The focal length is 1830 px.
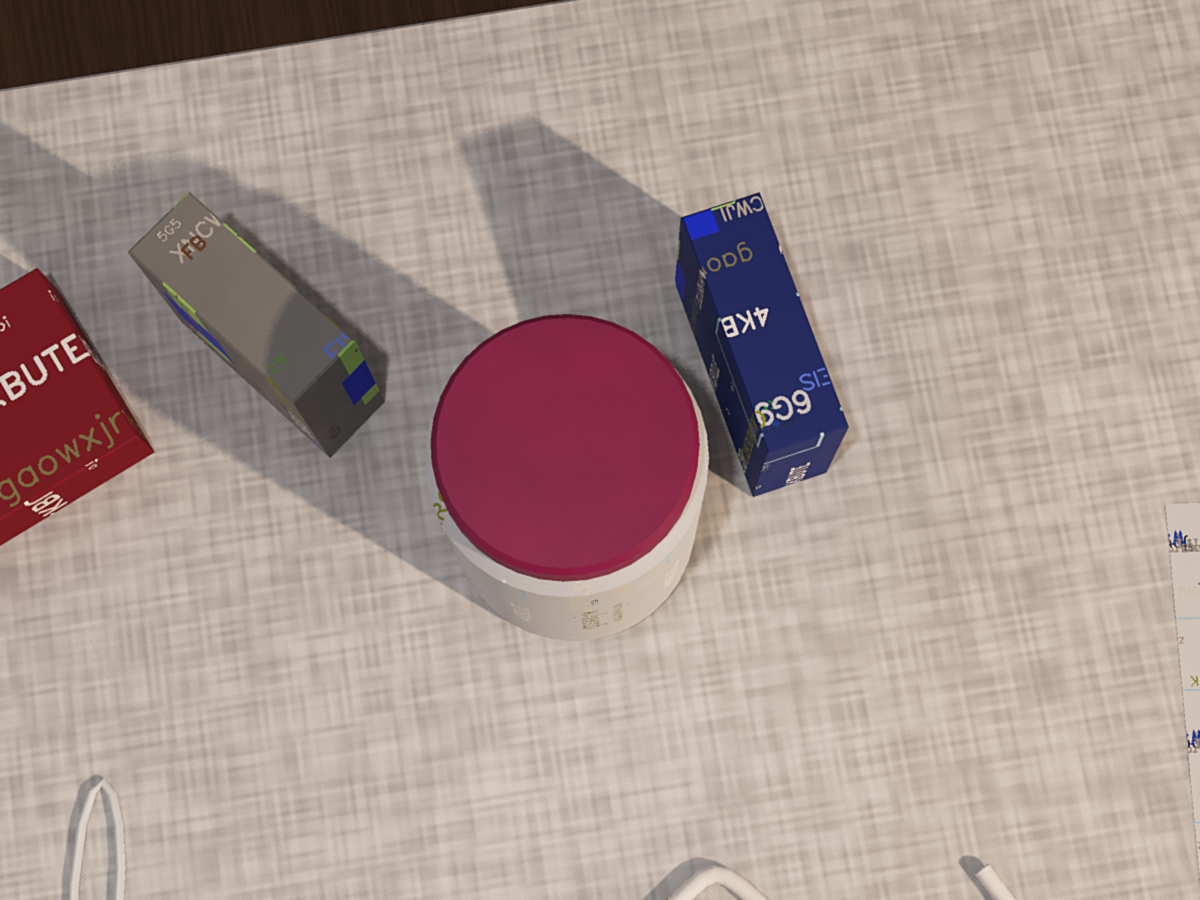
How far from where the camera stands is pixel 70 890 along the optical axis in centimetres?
64.7

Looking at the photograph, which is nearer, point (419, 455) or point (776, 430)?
point (776, 430)

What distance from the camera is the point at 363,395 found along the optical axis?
0.663 metres

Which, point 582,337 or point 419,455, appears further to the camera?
point 419,455

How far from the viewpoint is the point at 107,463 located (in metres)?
0.668

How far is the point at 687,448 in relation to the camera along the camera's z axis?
0.553 metres

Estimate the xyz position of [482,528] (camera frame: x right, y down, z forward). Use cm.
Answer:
(-3.5, 2.4, 54.8)

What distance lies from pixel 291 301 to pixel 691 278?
0.142m

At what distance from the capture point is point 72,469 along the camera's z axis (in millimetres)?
660

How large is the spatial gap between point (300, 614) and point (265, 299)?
12.5 centimetres

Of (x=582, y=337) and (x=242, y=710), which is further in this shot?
(x=242, y=710)

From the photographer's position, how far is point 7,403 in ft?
2.185

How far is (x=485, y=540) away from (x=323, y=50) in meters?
0.268

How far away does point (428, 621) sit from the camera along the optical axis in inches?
26.42

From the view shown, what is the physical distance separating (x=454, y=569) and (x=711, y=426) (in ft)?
0.361

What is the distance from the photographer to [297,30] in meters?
1.705

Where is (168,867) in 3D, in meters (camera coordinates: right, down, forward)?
(-0.154, 0.149, 0.651)
